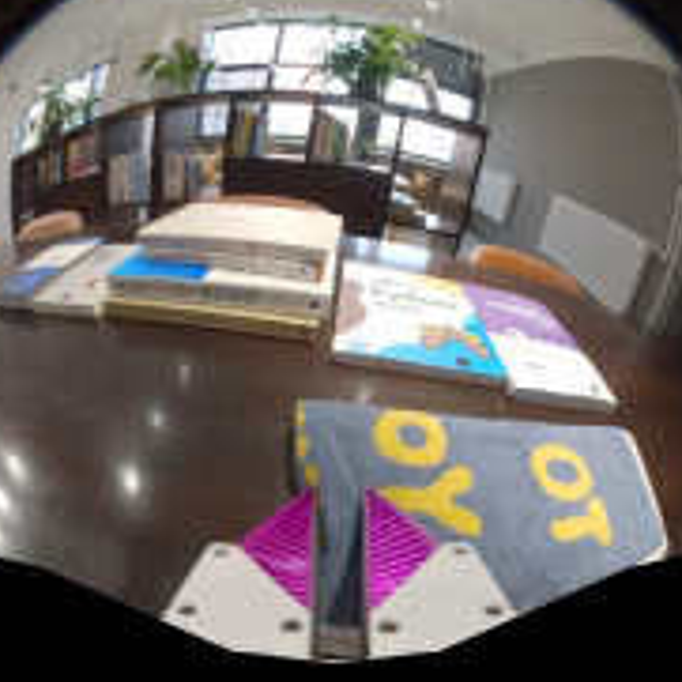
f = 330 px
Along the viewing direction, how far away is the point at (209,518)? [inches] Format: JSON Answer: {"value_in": 6.6}
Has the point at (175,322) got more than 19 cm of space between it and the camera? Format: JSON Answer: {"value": true}
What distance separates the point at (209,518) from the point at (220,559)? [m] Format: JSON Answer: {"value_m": 0.101}
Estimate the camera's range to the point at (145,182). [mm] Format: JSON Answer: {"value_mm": 1386}
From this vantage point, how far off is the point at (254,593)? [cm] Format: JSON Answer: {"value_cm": 6.8}
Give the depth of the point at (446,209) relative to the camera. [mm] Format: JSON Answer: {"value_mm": 1595}
